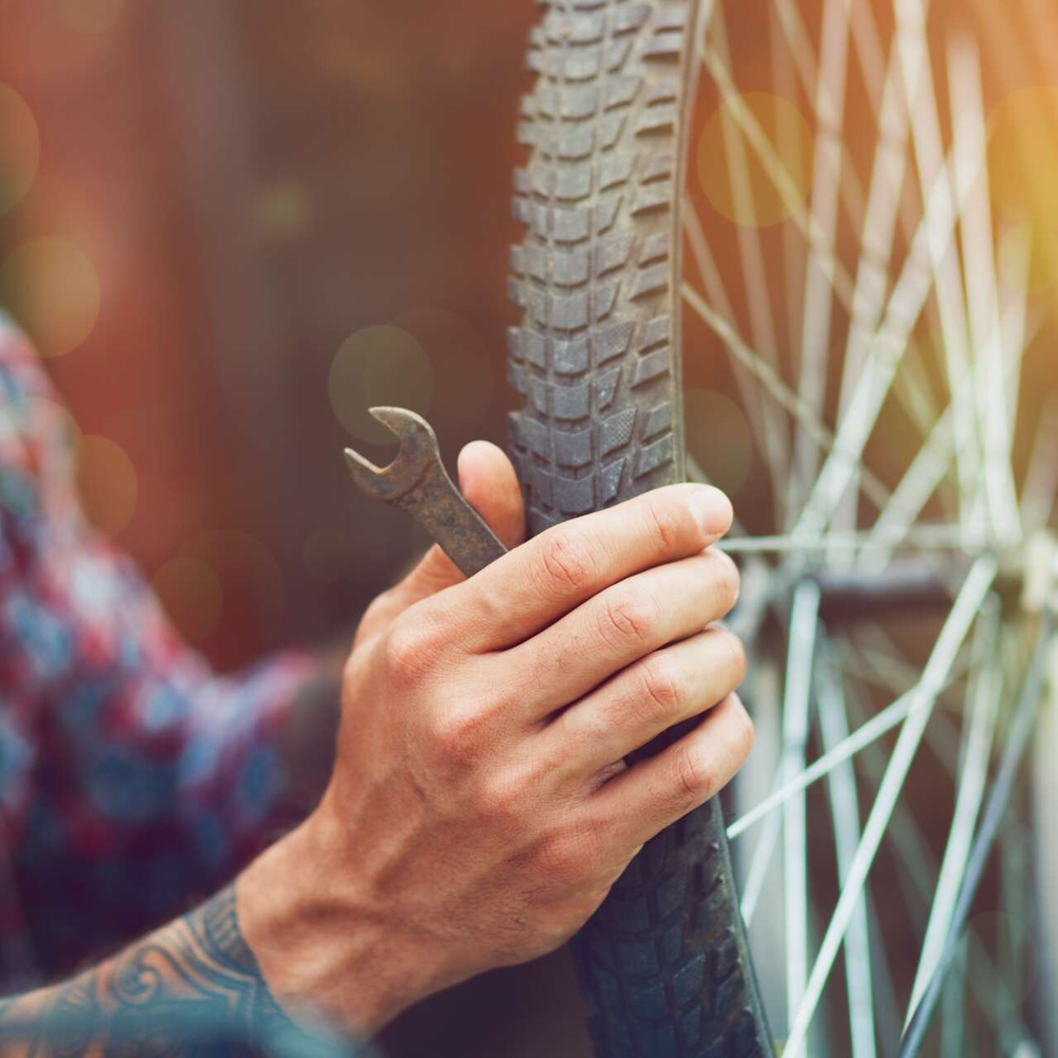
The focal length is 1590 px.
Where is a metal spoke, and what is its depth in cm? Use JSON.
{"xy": [982, 302], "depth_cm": 74.1}
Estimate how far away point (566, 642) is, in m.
0.331
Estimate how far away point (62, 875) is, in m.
0.721
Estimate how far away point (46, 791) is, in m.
0.695
